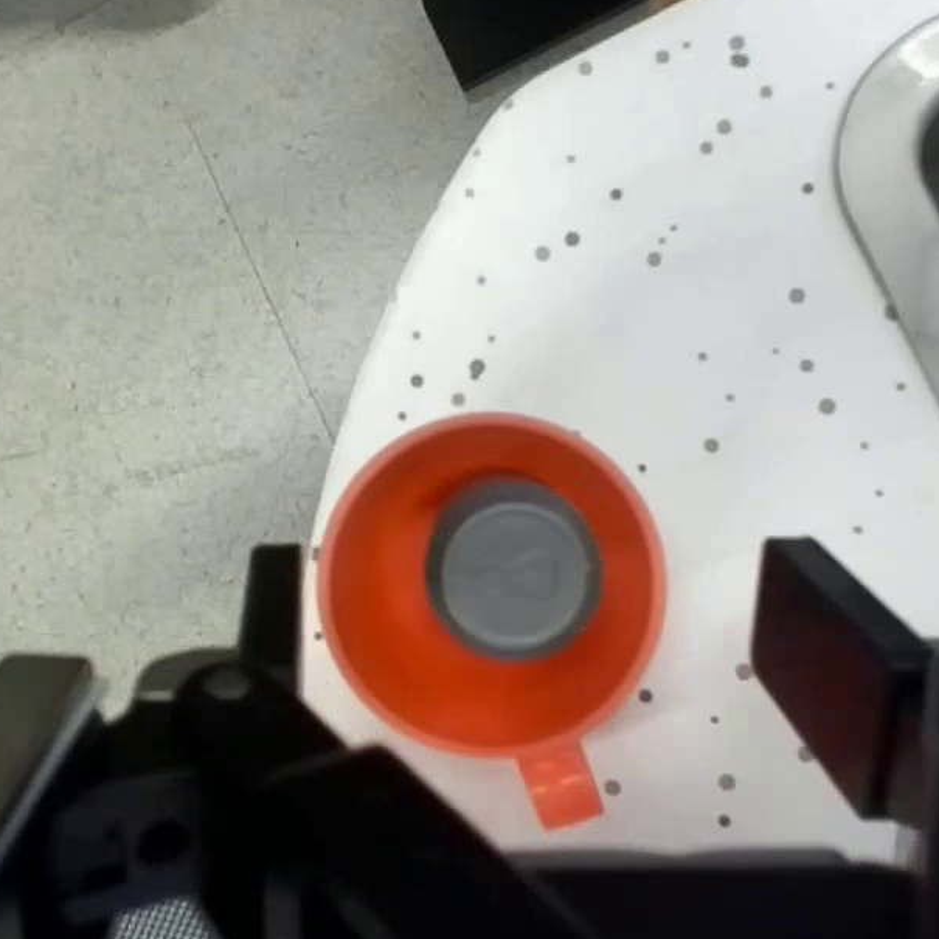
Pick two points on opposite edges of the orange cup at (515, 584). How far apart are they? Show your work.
Physical size ~ 5.5 cm
Endpoints: (414, 740), (601, 454)
Size in the image = sqrt((601 - 414)**2 + (740 - 454)**2) = 342 px
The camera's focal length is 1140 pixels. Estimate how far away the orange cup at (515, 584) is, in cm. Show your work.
Depth = focal length * physical size / size in the image = 1140 * 5.5 / 342 = 18.3 cm
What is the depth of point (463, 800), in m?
0.221
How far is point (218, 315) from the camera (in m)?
0.773
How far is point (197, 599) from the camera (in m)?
0.776
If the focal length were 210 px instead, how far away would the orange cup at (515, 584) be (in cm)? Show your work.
Depth = focal length * physical size / size in the image = 210 * 5.5 / 342 = 3.4 cm
